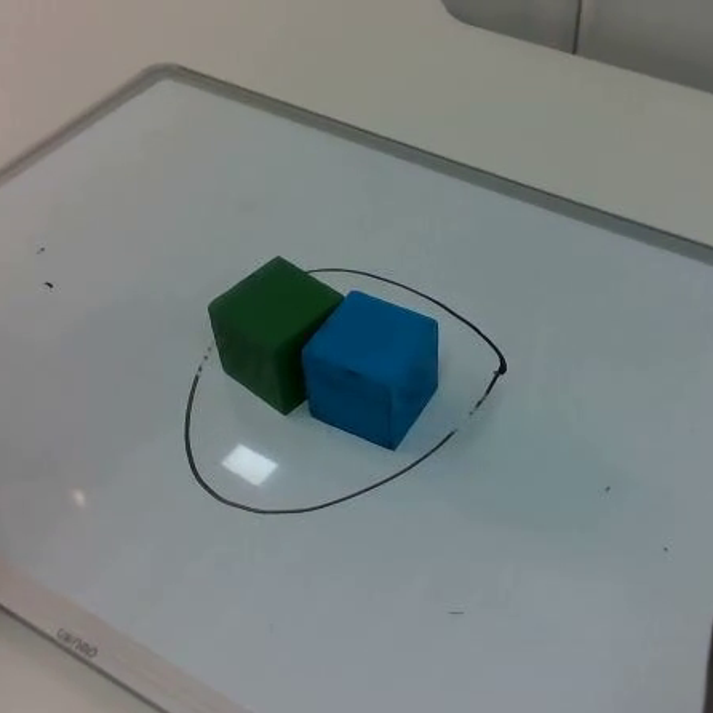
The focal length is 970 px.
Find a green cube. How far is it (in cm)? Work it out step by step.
Location: (272, 331)
Edge pixels: (238, 382), (306, 274)
Size in pixels = √((306 − 238)² + (382 − 274)²) = 128 px
Real size ≈ 6.7 cm
Depth = focal length × real size / size in pixels = 970 × 6.7 / 128 = 50.8 cm
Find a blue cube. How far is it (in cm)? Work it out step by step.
Location: (373, 365)
Edge pixels: (343, 430), (397, 306)
Size in pixels = √((397 − 343)² + (430 − 306)²) = 135 px
Real size ≈ 6.8 cm
Depth = focal length × real size / size in pixels = 970 × 6.8 / 135 = 48.9 cm
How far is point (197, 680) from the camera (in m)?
0.41
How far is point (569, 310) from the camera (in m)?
0.56
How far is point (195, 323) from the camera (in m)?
0.55
